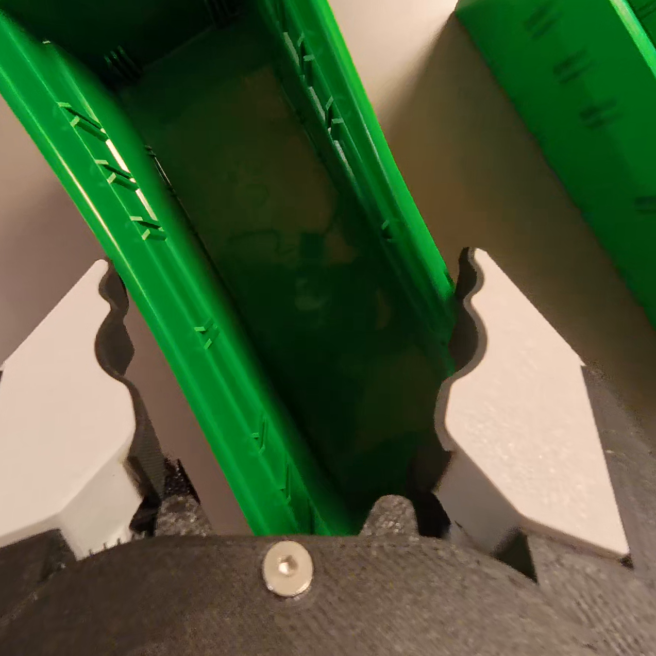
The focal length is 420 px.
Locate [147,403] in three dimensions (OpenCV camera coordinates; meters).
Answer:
(-0.119, 0.047, 0.263)

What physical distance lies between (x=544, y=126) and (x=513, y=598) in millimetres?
236

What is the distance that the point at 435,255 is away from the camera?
0.443 feet

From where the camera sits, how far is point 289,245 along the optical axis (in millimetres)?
219

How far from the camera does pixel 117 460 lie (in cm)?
6.6

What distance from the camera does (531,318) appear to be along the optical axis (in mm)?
103

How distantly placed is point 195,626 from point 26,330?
272 mm

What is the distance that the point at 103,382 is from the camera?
0.078m

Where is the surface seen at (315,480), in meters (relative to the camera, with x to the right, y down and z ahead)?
(-0.008, 0.073, 0.214)

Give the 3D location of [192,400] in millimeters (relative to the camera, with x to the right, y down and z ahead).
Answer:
(-44, 22, 131)

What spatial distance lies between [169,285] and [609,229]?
0.230m

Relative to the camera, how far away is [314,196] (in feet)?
0.702

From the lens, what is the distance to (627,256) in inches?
9.38

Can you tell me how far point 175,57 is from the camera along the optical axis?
195 mm

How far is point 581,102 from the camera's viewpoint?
18.6 centimetres
